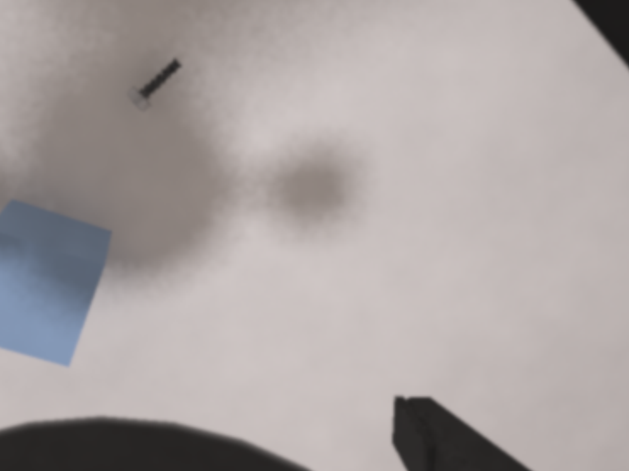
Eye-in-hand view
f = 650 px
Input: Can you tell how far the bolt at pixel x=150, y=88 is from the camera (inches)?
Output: 10.6 in
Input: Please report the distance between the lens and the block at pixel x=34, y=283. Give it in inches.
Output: 9.6 in
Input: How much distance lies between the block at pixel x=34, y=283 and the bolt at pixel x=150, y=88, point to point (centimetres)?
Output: 9.4 cm
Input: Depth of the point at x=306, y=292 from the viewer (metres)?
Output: 0.325 m
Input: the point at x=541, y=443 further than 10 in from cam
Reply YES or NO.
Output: YES
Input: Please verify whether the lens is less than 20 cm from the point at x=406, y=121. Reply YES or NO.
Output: NO
